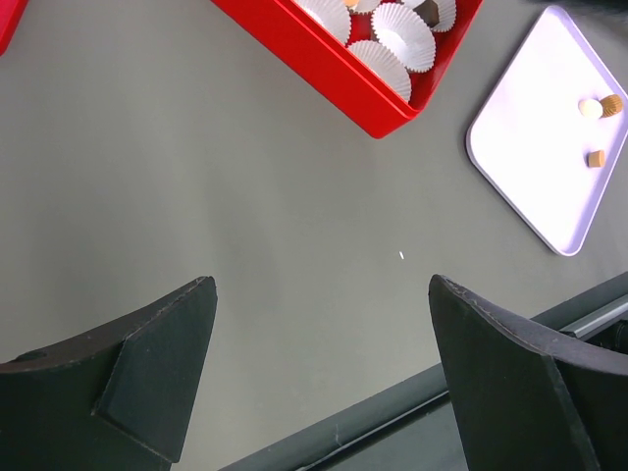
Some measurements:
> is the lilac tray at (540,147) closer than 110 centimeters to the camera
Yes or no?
Yes.
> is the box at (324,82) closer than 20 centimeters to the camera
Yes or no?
No.
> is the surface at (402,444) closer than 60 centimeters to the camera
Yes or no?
Yes.
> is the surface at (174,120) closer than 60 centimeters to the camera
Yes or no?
Yes.
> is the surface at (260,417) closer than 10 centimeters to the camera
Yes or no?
No.
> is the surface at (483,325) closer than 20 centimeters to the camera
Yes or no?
Yes.
